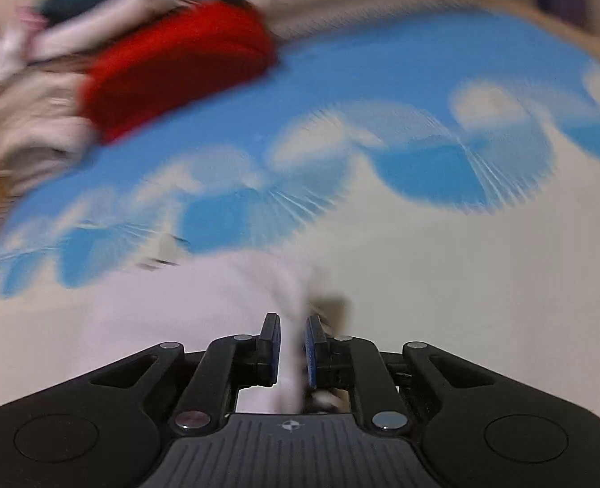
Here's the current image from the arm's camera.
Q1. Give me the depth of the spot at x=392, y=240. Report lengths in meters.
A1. 0.320

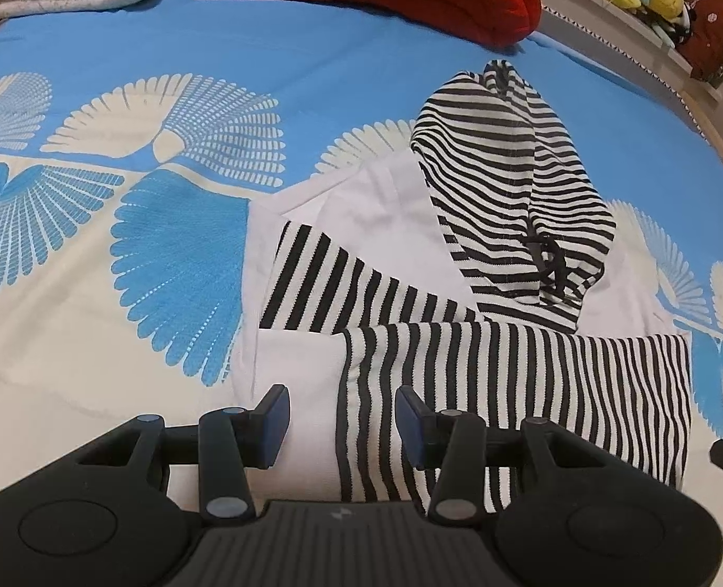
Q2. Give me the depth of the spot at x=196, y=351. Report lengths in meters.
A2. 0.231

